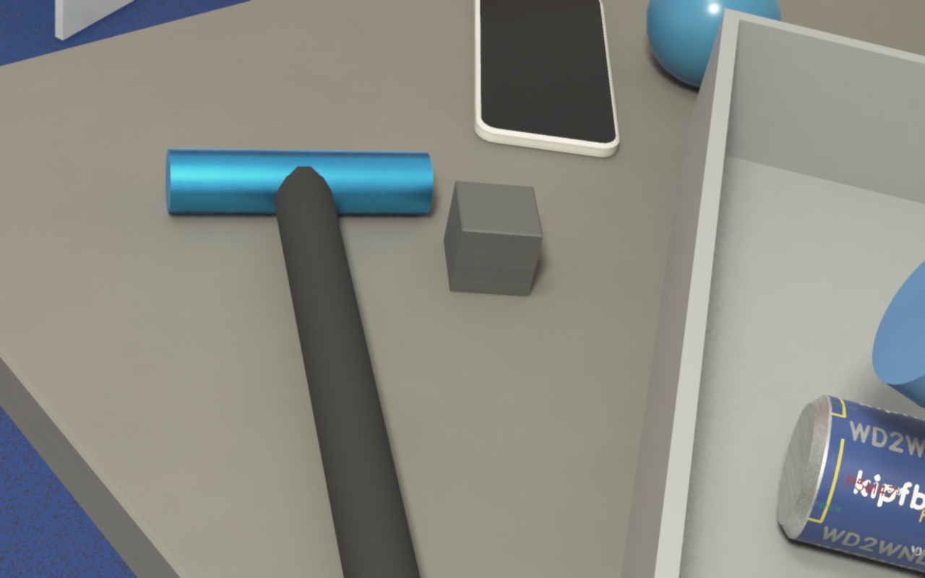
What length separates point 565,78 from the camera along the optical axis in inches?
31.56

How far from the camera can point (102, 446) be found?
581 millimetres

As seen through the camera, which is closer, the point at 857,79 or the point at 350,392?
the point at 350,392

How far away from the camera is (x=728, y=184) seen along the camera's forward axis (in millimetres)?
764

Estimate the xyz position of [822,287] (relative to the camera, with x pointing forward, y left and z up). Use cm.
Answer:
(71.6, -15.7, 0.0)

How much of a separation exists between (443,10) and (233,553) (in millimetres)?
381

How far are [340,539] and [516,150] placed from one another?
10.64 inches

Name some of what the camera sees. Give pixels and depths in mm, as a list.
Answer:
- block (492, 238): 660 mm

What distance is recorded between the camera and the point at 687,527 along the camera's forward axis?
59.4 cm

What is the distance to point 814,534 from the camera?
574mm

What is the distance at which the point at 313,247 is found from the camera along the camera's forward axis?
644mm

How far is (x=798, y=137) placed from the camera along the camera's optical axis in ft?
2.525

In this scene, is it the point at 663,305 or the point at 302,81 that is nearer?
the point at 663,305

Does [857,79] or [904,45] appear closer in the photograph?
[857,79]

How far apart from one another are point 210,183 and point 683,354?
223mm

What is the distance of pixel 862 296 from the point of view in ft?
2.349

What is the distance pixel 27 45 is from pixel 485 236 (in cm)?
177.0

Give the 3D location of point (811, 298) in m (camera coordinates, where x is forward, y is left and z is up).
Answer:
(0.709, -0.151, -0.004)
